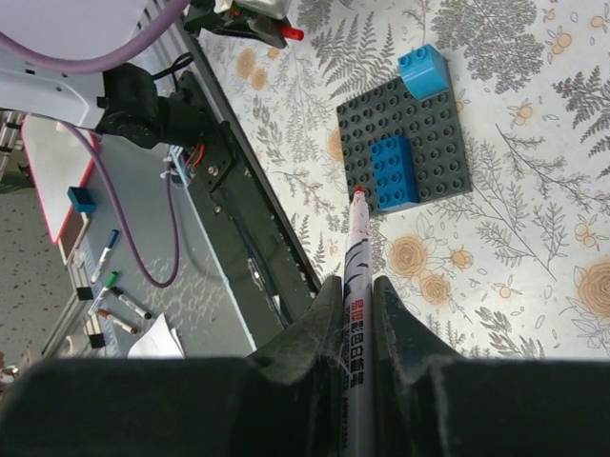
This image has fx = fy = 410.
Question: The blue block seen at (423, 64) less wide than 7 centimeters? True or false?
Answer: true

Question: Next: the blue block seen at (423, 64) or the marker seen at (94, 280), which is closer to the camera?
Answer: blue block

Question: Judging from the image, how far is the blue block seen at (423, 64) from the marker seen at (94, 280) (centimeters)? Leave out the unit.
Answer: 77.4

